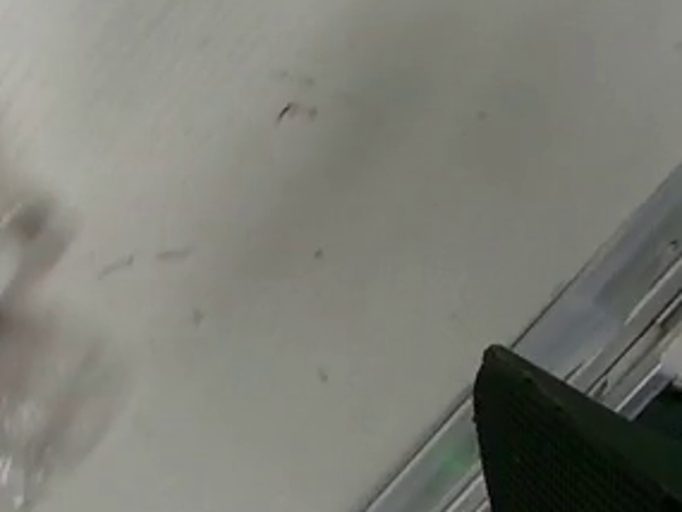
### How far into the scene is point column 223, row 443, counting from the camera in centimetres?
37.1 centimeters.

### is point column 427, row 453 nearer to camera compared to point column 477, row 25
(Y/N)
N.

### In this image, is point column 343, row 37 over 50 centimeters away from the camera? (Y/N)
N.

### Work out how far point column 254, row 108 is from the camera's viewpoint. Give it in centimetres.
32.8 centimeters.

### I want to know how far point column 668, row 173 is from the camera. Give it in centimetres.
36.5 centimeters.

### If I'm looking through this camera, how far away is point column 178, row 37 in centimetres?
31.5 centimeters.

